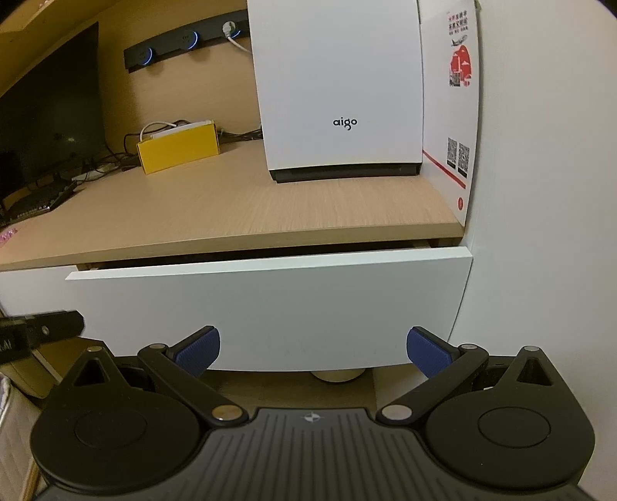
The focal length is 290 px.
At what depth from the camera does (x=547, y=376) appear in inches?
2.46

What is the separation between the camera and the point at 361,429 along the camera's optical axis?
5.2 centimetres

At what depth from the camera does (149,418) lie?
49 mm

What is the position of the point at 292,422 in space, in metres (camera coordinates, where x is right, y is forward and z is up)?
(-0.005, 0.054, -0.033)

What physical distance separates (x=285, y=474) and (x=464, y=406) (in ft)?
0.139

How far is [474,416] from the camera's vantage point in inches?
1.99

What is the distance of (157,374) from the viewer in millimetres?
70

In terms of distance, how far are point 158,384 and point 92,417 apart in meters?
0.028

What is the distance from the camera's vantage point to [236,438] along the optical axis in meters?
0.048

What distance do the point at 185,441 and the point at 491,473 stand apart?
58 mm

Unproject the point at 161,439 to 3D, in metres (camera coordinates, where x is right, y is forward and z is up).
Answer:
(-0.031, 0.043, -0.034)

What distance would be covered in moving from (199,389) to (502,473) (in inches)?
2.85

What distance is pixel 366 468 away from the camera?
0.041 m

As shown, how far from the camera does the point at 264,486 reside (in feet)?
0.122
